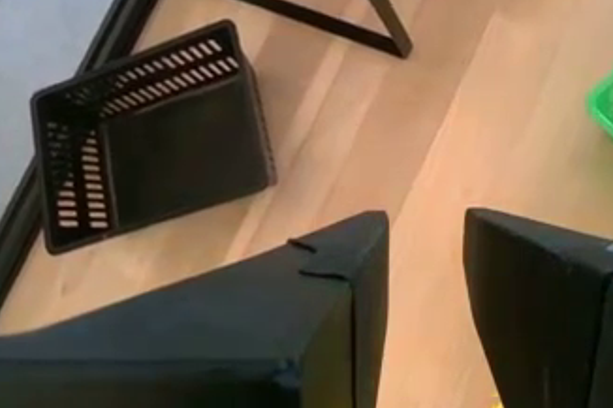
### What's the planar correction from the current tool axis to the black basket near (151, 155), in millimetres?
170mm left / 111mm down.

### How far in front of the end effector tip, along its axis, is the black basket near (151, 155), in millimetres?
323mm.

